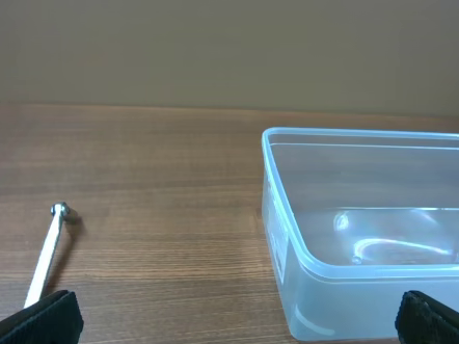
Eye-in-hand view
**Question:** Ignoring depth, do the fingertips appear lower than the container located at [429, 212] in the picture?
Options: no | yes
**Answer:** yes

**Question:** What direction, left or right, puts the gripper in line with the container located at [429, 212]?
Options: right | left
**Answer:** right

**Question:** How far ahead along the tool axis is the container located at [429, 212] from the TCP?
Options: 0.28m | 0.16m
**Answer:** 0.28m

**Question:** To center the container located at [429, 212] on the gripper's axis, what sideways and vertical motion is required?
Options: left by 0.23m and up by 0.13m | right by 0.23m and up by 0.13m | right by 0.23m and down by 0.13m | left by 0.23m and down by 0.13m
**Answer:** right by 0.23m and down by 0.13m

